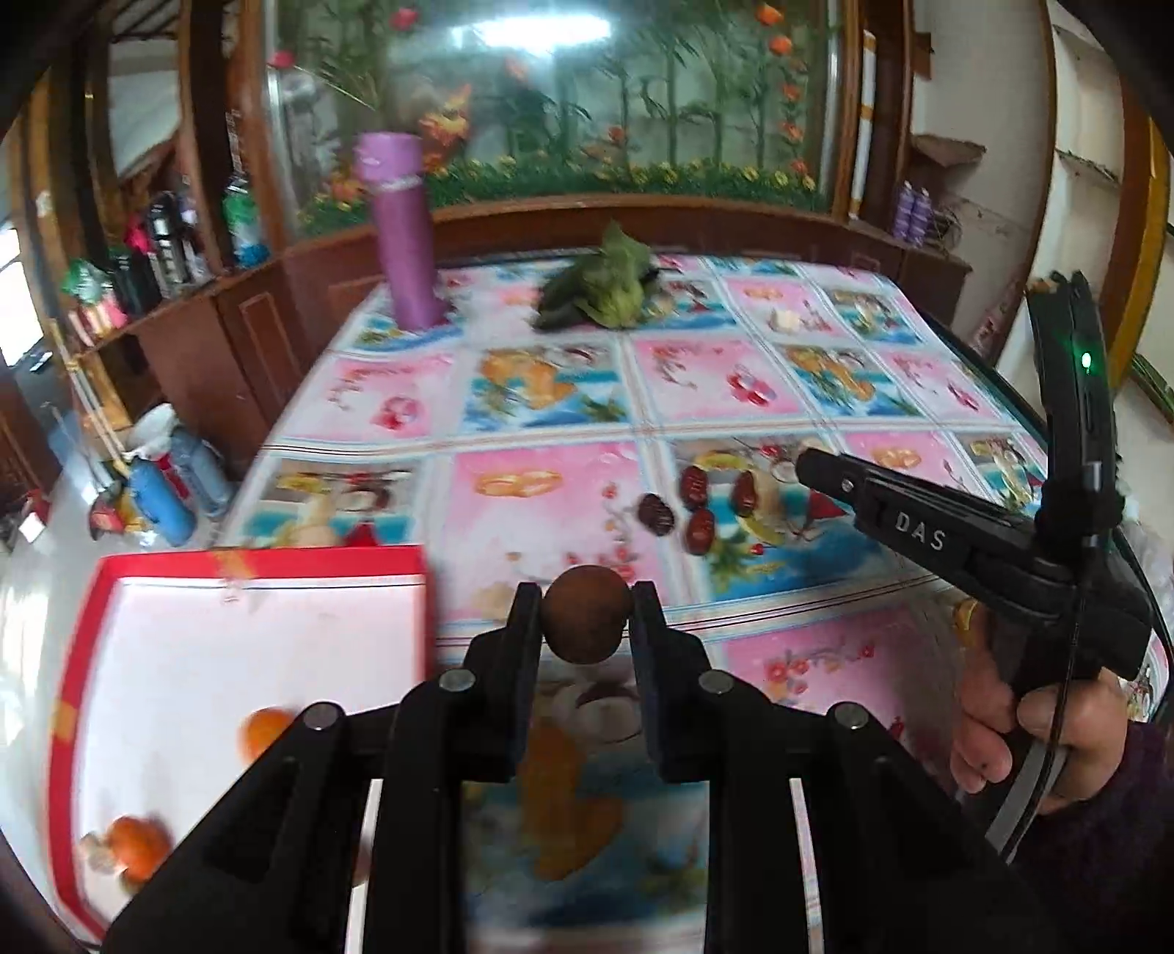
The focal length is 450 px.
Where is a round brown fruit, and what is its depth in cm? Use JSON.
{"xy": [587, 615], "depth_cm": 10.8}
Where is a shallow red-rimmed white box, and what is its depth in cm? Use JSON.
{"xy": [249, 565], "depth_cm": 19.4}
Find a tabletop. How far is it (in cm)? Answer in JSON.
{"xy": [557, 410], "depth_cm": 33.6}
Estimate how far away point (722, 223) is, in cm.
113.1
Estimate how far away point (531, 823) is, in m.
0.14
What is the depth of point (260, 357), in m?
1.12
